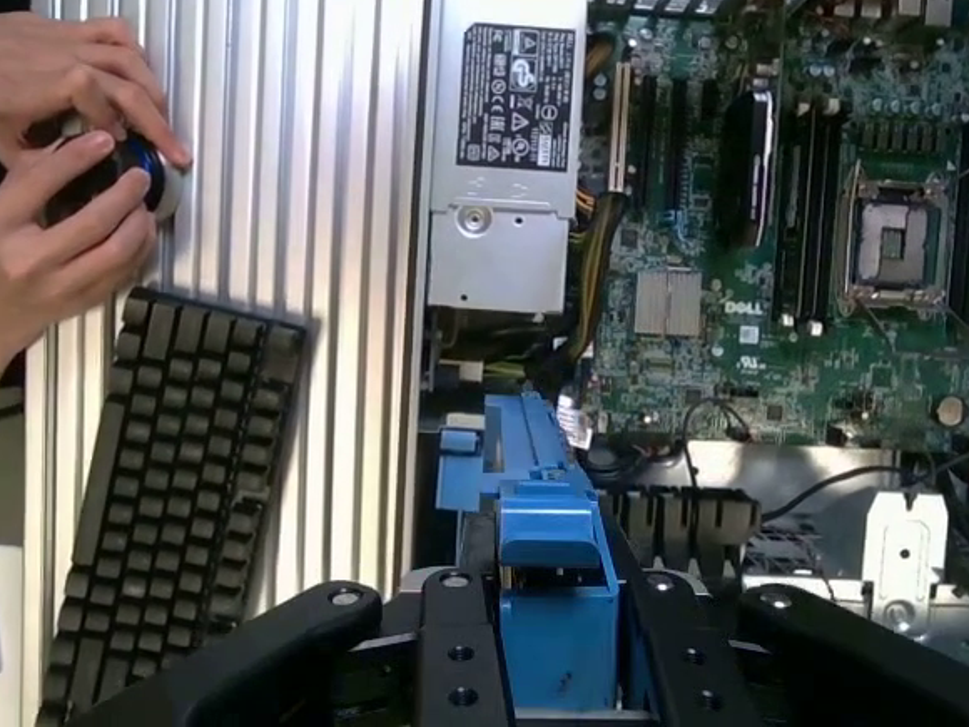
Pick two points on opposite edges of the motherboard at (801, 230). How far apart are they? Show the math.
Physical size ≈ 29.4 cm
Edges: (798, 443), (805, 17)
Apparent size = √((805 - 798)² + (443 - 17)²) = 426 px
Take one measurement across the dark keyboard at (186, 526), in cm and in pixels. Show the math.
Physical size ≈ 11.9 cm
Edges: (84, 504), (259, 542)
Apparent size = √((259 - 84)² + (542 - 504)²) = 179 px
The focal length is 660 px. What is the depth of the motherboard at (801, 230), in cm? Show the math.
Distance = focal length × physical size / apparent size = 660 × 29.4 / 426 = 45.5 cm
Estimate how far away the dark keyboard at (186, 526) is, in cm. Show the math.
Distance = focal length × physical size / apparent size = 660 × 11.9 / 179 = 43.9 cm
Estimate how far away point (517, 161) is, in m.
0.300
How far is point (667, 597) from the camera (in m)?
0.103
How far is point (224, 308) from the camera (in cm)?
45.3
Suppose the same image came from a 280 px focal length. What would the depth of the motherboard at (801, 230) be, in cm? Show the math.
Distance = focal length × physical size / apparent size = 280 × 29.4 / 426 = 19.3 cm
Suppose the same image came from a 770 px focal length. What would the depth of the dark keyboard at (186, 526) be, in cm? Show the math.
Distance = focal length × physical size / apparent size = 770 × 11.9 / 179 = 51.2 cm
